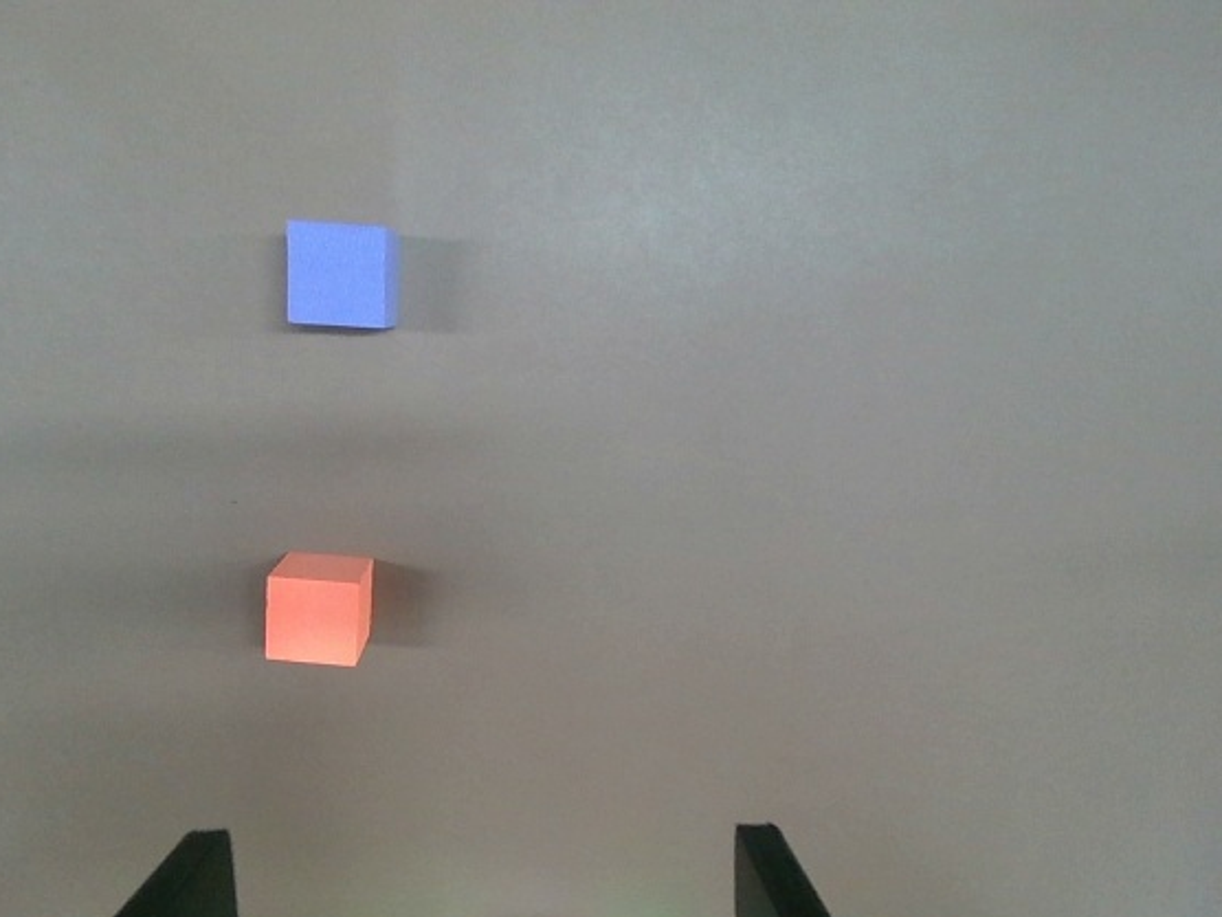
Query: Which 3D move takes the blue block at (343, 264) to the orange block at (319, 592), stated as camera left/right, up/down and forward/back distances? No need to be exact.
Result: left 3 centimetres, then down 20 centimetres, then forward 6 centimetres
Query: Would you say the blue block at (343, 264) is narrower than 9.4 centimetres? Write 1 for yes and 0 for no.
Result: 1
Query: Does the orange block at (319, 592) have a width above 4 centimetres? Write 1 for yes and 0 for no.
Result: 1
